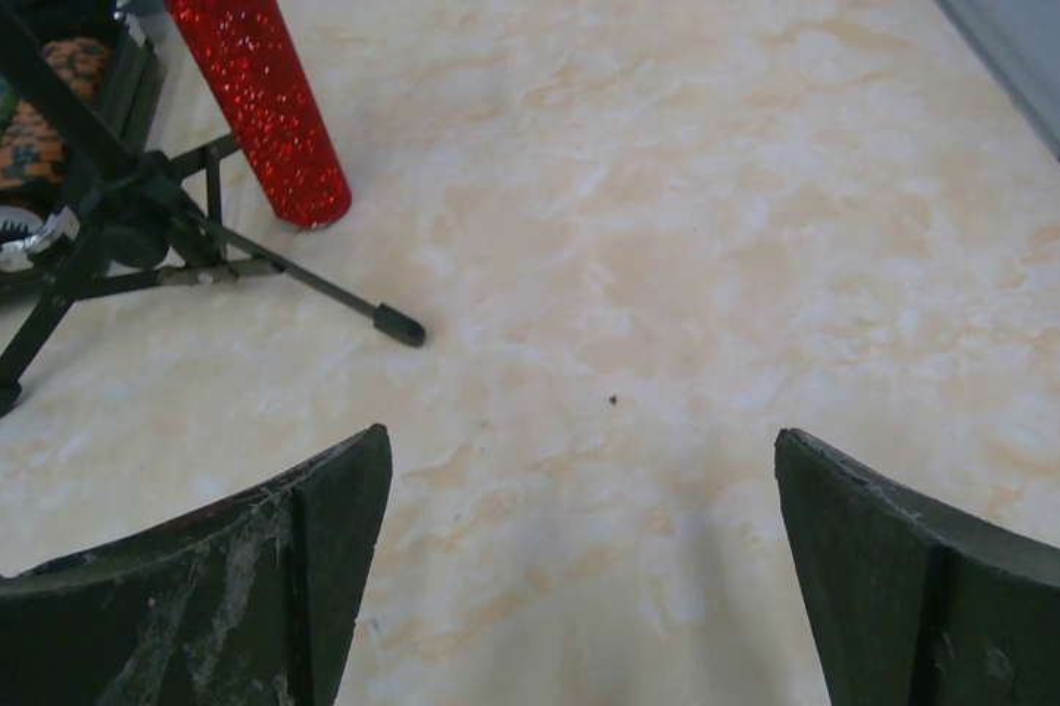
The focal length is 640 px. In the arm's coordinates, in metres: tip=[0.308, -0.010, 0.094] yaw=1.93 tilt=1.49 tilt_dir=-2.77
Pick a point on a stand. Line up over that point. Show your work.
Stand: at (137, 221)
Where the gripper would land: (616, 560)
Error right in the image ~ -0.180 m
Error up in the image ~ 0.117 m
Image right, in the arm's axes = (cos(yaw), sin(yaw)) = (cos(1.93), sin(1.93)) = (-0.352, 0.936)
Image up, in the arm's axes = (-sin(yaw), cos(yaw)) = (-0.936, -0.352)
Move = error right * image right + error up * image up = -0.180 * (-0.352, 0.936) + 0.117 * (-0.936, -0.352) = (-0.046, -0.210) m
New position = tip + move = (0.308, -0.010) + (-0.046, -0.210) = (0.262, -0.220) m
Length of the move = sqrt((-0.046)**2 + (-0.210)**2) = 0.215 m
Lined up already (within 0.02 m)? 0.215 >= 0.02, so no
